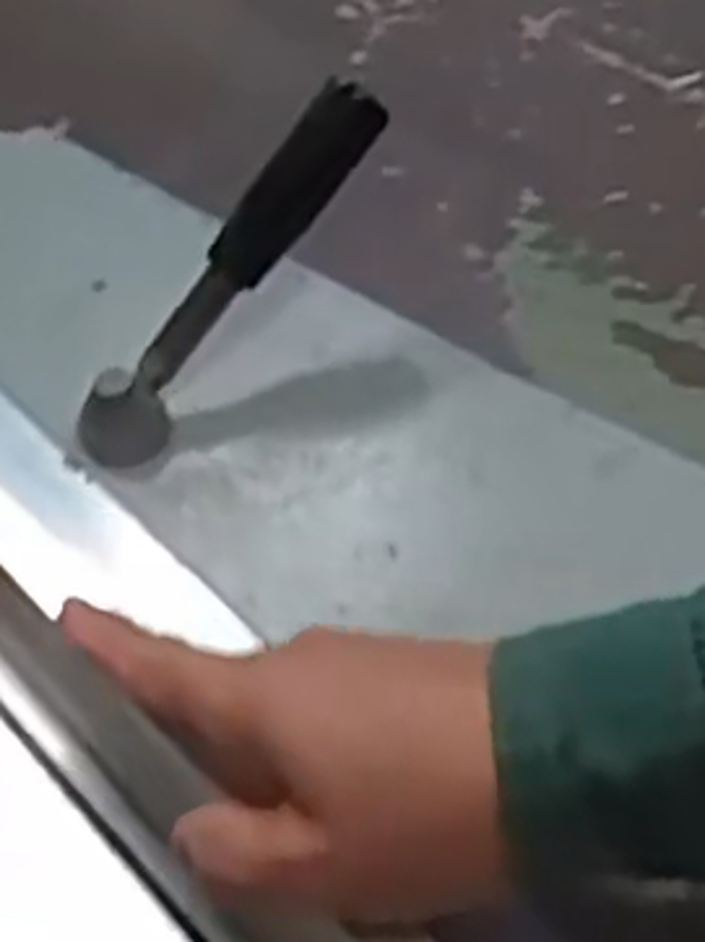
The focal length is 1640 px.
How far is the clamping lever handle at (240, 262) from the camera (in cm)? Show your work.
Opposite edges: (357, 84), (95, 465)
True span ≈ 16.0 cm
Apparent span = √((357 − 95)² + (465 − 84)²) = 462 px
Depth = focal length × true span / apparent span = 1640 × 16.0 / 462 = 56.8 cm
